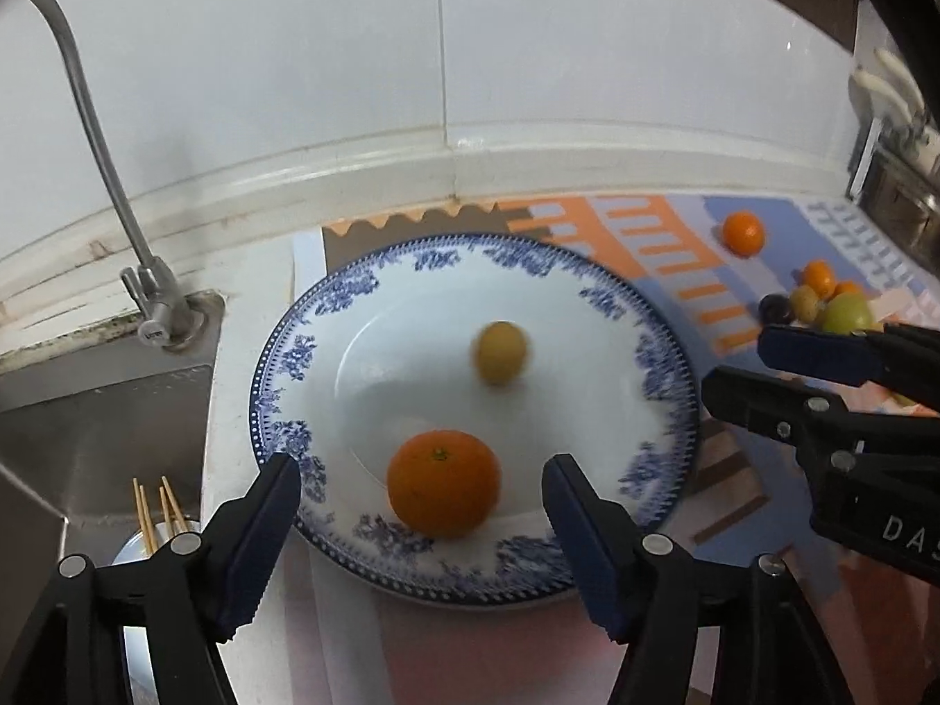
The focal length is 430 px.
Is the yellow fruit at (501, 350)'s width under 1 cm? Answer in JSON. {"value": false}
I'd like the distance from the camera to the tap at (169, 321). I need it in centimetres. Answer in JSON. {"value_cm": 23.2}
